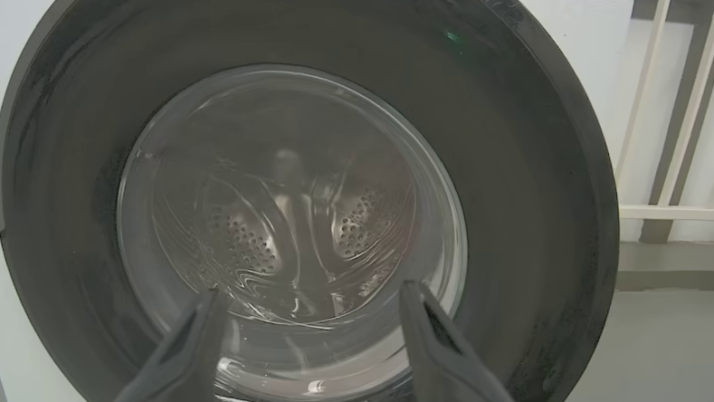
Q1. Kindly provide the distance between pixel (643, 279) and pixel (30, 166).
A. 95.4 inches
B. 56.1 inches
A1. B. 56.1 inches

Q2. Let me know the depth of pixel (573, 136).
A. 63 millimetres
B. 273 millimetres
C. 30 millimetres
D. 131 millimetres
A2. B. 273 millimetres

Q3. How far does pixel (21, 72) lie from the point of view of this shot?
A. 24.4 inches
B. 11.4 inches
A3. B. 11.4 inches

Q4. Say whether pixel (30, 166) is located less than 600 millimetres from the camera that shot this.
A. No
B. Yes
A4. B. Yes

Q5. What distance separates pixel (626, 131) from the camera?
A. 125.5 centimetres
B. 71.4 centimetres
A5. A. 125.5 centimetres

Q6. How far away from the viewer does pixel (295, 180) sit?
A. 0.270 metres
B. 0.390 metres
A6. B. 0.390 metres

